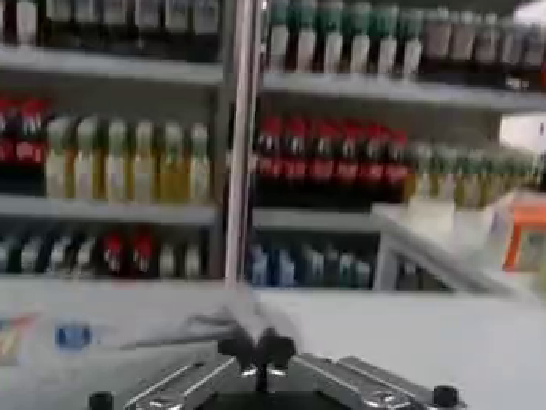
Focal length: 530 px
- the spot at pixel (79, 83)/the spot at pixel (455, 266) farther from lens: spot at pixel (79, 83)
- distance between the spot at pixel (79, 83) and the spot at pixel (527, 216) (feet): 4.2
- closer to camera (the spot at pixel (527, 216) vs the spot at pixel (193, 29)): spot at pixel (527, 216)
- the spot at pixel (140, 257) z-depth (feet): 4.5
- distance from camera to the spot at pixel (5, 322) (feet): 1.6
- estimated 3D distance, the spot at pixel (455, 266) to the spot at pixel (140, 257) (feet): 2.7
